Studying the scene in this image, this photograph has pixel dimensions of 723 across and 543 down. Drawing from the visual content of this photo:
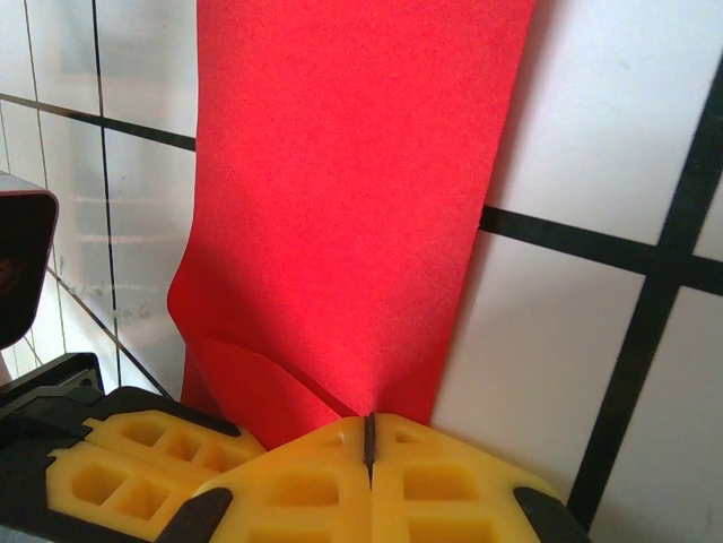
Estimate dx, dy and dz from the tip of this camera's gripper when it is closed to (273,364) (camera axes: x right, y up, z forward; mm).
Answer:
(-25, 11, 26)

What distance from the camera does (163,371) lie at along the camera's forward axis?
17.8 centimetres

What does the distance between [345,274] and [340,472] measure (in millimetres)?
41

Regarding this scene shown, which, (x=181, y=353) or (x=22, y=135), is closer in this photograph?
(x=181, y=353)

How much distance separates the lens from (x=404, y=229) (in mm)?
82

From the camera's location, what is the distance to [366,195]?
0.287 feet

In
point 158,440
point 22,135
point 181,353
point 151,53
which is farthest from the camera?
point 22,135

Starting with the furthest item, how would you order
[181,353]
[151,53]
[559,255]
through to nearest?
[181,353], [151,53], [559,255]

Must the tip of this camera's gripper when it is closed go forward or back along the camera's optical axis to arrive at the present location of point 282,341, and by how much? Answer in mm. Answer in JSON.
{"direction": "forward", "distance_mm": 21}

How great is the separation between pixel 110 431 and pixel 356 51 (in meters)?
0.109

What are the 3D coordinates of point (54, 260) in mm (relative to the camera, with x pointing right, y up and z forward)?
(-188, 10, 272)

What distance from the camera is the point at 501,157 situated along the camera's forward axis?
6.8cm

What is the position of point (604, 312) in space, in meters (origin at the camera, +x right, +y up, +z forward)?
(0.034, -0.005, 0.062)

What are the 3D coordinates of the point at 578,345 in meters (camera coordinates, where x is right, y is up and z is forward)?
(0.032, -0.010, 0.065)

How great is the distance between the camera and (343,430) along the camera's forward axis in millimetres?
82

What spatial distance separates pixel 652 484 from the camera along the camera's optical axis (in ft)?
0.200

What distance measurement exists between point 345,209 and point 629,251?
0.172 feet

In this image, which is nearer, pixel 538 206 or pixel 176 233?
pixel 538 206

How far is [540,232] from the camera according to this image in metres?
0.066

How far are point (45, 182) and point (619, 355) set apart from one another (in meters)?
0.301

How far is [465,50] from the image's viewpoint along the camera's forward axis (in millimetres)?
69

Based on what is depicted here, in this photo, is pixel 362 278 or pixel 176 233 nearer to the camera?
pixel 362 278

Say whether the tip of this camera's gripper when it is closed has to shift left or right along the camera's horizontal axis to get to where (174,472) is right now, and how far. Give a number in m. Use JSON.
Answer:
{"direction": "left", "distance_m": 0.048}

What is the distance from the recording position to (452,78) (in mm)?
71

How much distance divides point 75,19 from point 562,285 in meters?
0.216

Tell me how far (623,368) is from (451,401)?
1.20 inches

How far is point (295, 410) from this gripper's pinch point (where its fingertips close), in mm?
29
